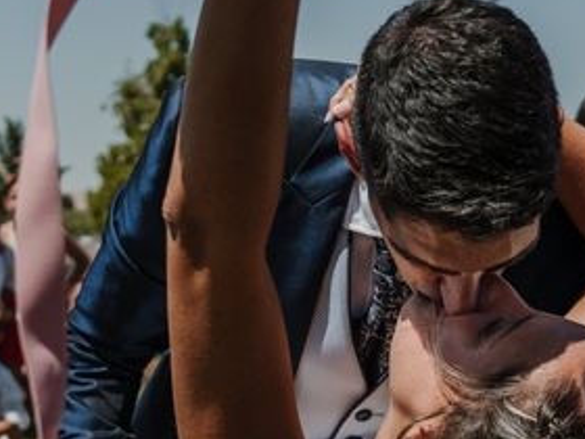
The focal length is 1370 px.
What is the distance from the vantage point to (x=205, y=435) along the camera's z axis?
1.31 meters

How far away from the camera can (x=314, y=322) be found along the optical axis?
2357 mm

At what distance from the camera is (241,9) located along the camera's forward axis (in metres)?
1.08

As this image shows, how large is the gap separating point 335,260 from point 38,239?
1098 millimetres

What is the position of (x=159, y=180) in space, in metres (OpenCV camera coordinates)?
(-0.21, -0.06, 2.20)

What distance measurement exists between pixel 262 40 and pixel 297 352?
133 cm

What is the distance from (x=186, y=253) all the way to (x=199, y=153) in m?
0.12

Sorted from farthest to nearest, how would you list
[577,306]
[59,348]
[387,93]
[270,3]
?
[577,306]
[387,93]
[59,348]
[270,3]

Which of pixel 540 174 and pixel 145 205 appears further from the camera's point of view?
pixel 145 205

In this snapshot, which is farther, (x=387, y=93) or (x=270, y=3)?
(x=387, y=93)

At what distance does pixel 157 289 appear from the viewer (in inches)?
90.4

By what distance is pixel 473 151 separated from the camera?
5.00 ft

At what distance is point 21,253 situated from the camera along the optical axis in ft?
4.15

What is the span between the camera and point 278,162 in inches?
46.2

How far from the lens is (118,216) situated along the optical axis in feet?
7.62

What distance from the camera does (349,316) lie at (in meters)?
2.34

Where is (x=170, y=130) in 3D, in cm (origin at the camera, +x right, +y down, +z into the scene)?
(-19, -14, 217)

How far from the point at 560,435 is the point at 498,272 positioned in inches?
12.6

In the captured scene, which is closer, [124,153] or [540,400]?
[540,400]

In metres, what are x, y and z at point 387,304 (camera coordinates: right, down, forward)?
(0.16, 0.14, 2.30)

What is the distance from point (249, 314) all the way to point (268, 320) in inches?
1.0

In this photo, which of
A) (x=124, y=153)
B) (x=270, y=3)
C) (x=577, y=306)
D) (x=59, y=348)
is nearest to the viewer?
(x=270, y=3)

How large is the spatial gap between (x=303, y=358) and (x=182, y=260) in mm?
1151
